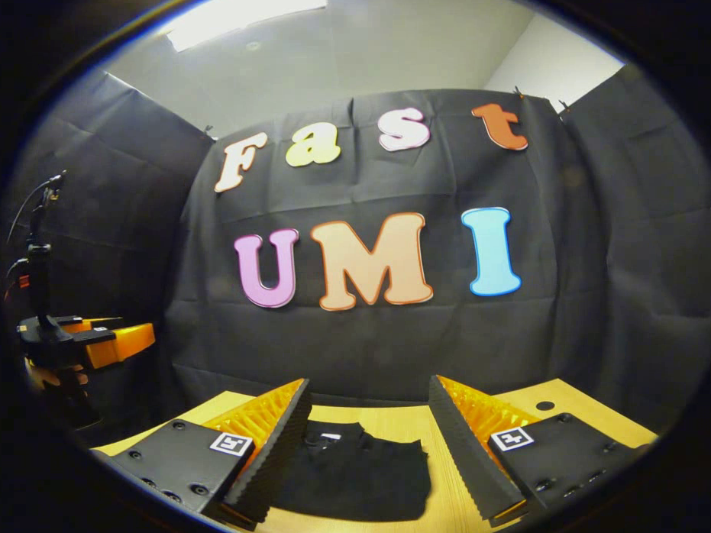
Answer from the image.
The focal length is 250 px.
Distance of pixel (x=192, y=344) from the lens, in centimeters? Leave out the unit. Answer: 83.7
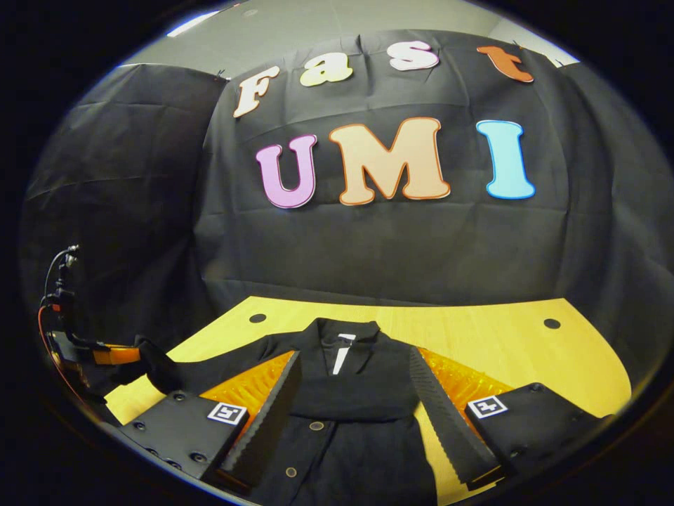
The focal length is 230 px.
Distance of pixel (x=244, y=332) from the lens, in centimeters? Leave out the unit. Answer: 56.3
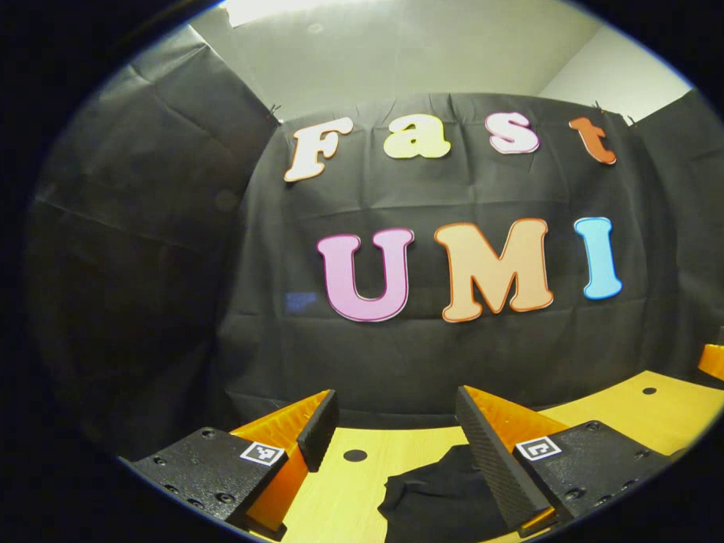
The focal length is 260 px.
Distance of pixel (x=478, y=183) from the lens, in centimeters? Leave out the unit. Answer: 66.0
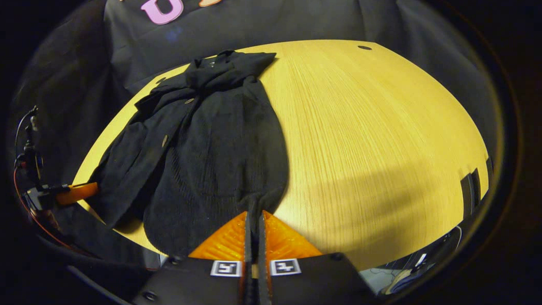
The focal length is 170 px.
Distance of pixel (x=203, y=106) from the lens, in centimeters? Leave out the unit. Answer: 27.7
